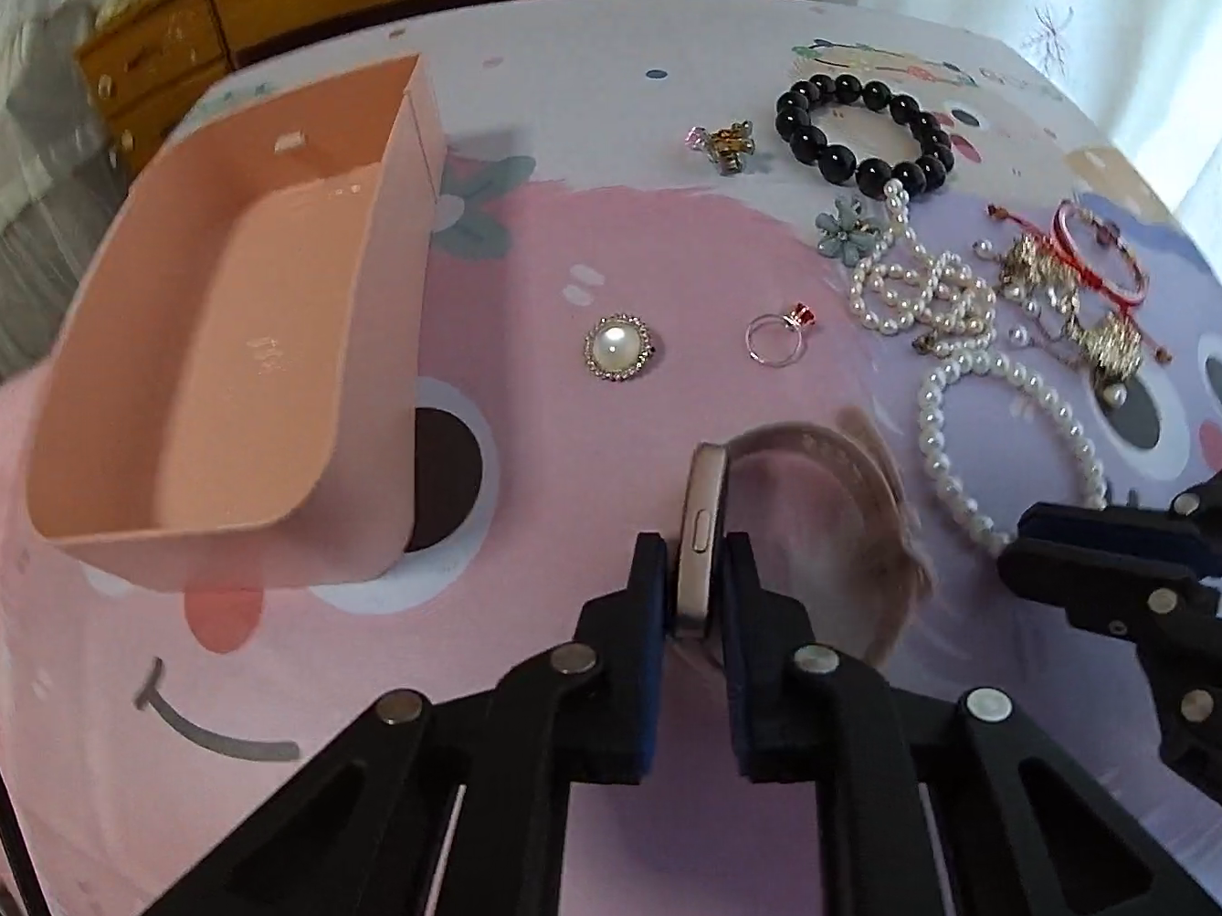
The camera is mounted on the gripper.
Sweeping your eyes across the image from left to right, which do you reach first, the pearl brooch or the pink watch?
The pearl brooch
If the gripper ignored the item closer to the image's top edge, which of the pink watch or the pearl brooch would it pick?
The pink watch
To move the pink watch toward the middle of the image, do I slide it right or left?
Left
If you index the photo as a matrix with rows counted from the top, does the pink watch sit in an earlier row than the pearl brooch?
No
